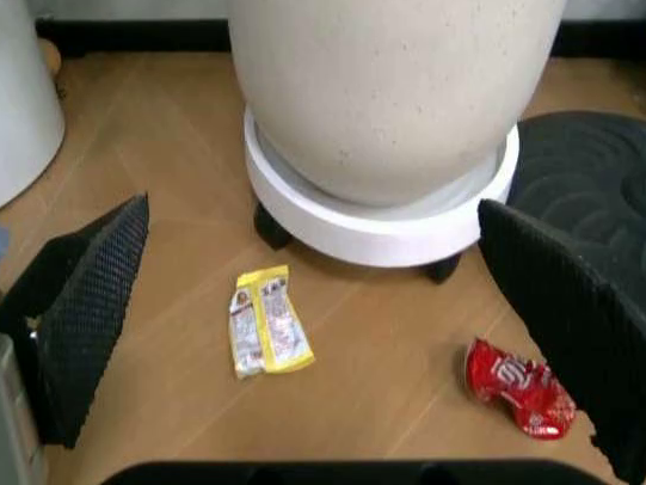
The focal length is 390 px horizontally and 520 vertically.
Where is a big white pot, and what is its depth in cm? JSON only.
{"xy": [395, 55], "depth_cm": 37.6}
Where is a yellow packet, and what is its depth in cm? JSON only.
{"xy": [269, 321], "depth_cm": 54.9}
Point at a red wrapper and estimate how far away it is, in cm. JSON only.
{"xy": [518, 386], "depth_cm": 45.0}
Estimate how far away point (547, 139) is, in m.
0.652
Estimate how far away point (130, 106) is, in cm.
90.8
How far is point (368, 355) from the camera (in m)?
0.535
